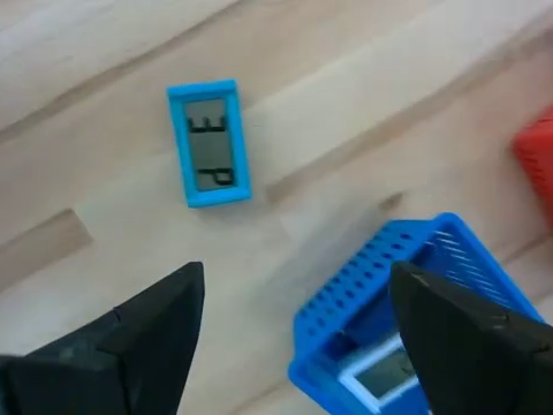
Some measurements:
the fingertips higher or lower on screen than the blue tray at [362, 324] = higher
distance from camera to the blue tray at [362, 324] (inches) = 7
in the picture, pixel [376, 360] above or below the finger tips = below
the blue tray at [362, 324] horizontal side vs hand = right
